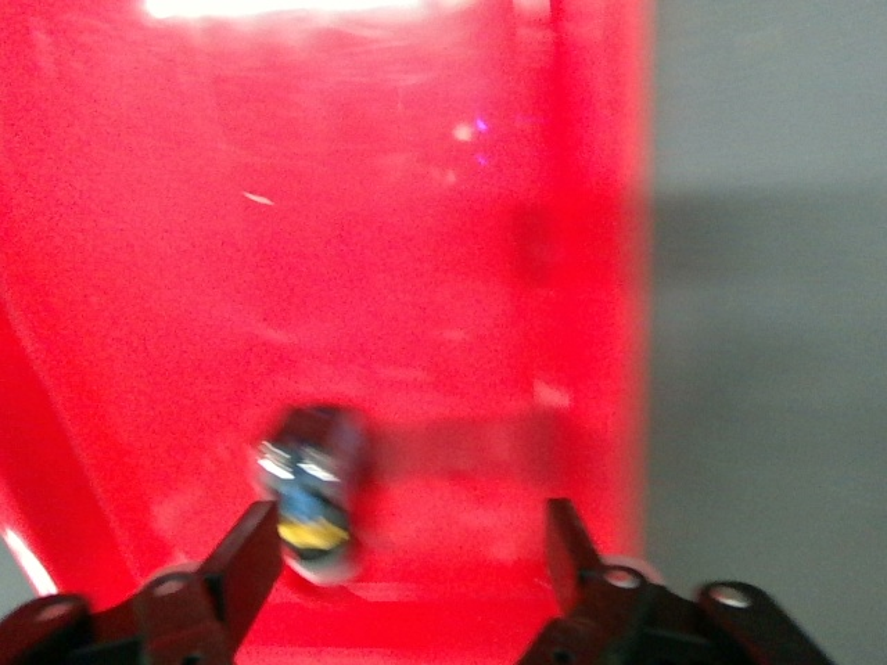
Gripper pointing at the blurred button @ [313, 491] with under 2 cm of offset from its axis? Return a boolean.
False
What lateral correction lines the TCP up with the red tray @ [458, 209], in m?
Estimate: 0.014 m to the right.
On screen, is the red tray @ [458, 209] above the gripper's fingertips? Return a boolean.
True.
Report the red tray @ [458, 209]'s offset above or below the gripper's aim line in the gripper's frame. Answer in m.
Move 0.105 m up.
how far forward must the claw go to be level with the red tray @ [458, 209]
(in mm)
Still 32 mm.
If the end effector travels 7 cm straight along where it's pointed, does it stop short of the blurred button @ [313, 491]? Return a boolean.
False
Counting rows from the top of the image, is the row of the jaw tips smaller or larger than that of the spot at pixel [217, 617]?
The row number is smaller for the jaw tips.
